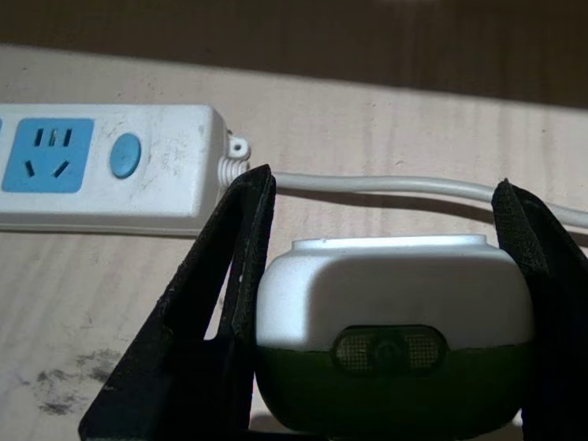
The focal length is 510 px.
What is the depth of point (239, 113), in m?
0.247
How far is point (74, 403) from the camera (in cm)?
21.4
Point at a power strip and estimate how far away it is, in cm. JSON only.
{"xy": [97, 168], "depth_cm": 21.2}
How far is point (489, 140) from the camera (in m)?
0.236
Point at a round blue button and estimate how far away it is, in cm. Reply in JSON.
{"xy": [124, 155], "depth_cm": 21.3}
